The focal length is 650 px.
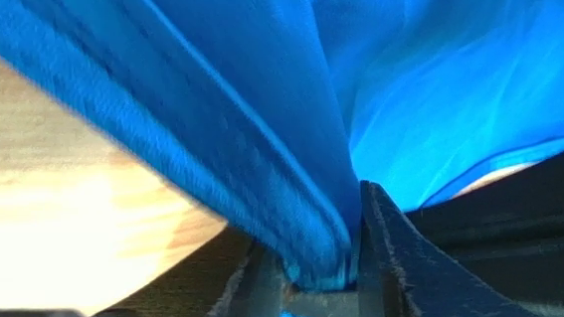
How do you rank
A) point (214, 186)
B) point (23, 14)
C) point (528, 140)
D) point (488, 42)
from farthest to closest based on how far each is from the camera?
point (528, 140) > point (488, 42) > point (214, 186) > point (23, 14)

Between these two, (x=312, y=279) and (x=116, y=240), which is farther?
(x=116, y=240)

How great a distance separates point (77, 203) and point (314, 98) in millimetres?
62

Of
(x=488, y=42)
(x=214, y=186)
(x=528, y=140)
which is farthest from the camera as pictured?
(x=528, y=140)

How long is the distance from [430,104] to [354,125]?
0.121 ft

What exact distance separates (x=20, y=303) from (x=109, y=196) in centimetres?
3.6

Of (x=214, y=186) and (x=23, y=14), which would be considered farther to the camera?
(x=214, y=186)

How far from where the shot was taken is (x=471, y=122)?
247 millimetres

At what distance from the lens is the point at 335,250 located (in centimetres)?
14.5

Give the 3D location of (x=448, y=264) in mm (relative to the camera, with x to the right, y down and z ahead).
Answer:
(25, 16, 96)

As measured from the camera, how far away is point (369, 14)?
6.50 inches

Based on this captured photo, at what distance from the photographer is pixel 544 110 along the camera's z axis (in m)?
0.271

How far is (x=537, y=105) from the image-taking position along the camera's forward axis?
26.6 cm

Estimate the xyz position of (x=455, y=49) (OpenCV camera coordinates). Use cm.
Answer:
(5.7, -3.6, 20.6)

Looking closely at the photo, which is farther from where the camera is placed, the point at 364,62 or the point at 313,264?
the point at 364,62

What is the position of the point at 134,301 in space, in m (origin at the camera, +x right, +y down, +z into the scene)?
(-0.018, 0.018, 0.083)

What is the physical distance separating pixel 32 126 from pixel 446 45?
127mm

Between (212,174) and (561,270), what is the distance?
74mm

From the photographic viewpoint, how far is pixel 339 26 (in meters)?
0.161

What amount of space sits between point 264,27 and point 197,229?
0.277ft

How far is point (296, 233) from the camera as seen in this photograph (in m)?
0.135

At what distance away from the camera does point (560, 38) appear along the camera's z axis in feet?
0.798

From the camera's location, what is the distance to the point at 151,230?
0.180m
